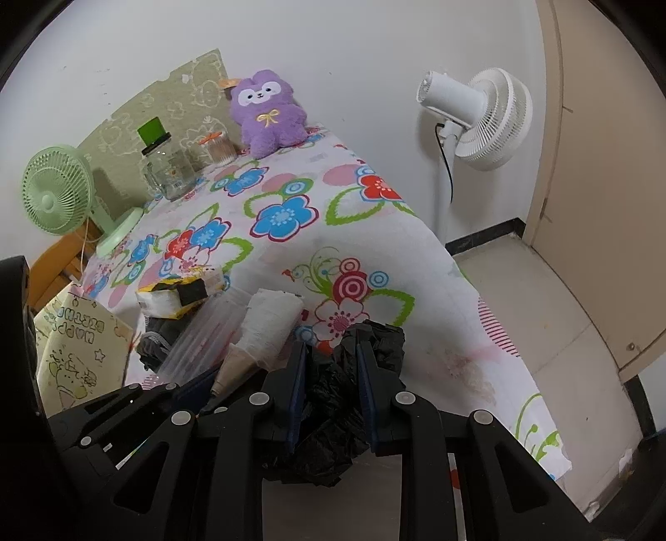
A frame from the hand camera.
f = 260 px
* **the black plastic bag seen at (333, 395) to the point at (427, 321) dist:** 84 mm
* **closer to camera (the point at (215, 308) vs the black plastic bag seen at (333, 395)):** the black plastic bag seen at (333, 395)
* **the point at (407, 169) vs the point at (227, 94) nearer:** the point at (227, 94)
